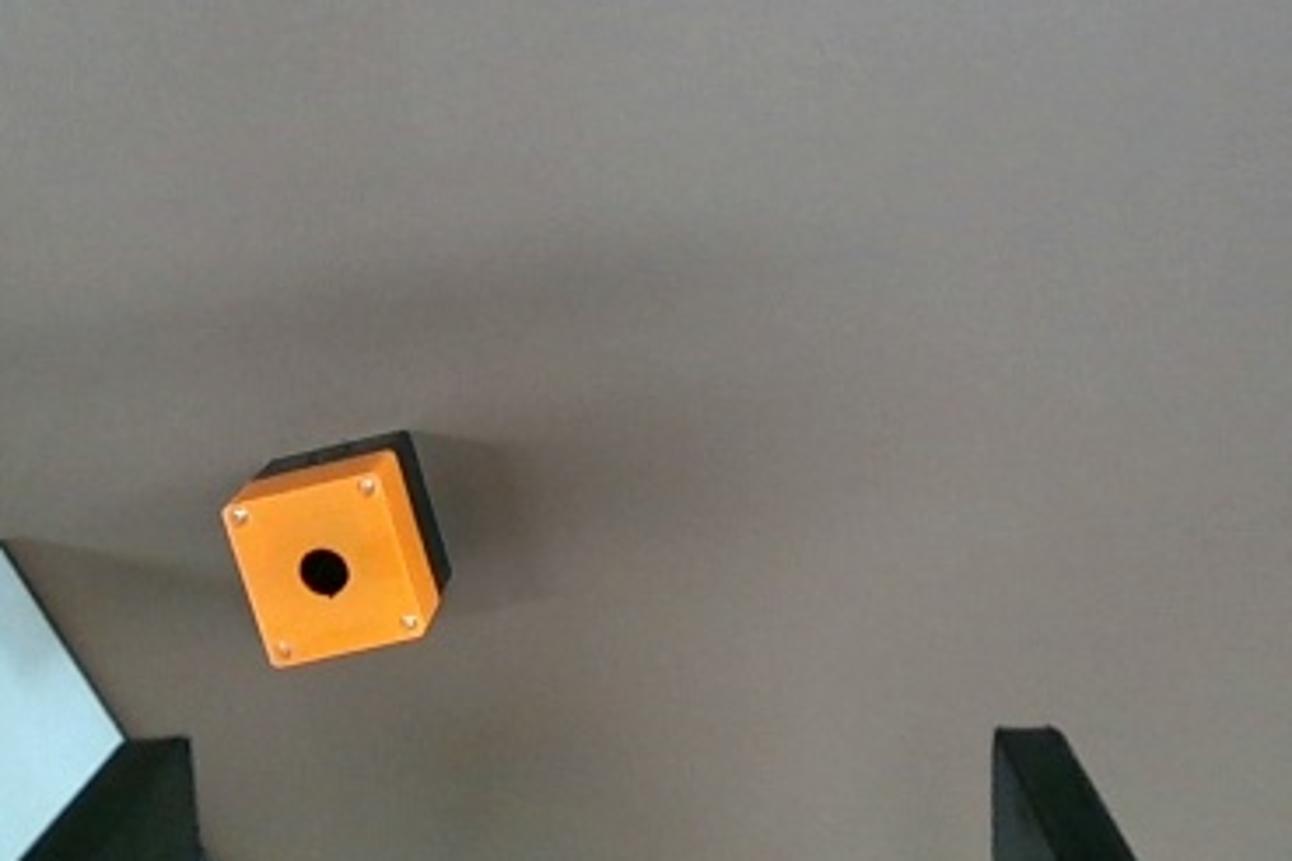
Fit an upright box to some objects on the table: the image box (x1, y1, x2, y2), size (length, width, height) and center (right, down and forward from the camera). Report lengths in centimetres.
- orange box: [224, 434, 448, 668], [8.5, 8.0, 6.4], [-13.3, 4.6, 62.6] cm

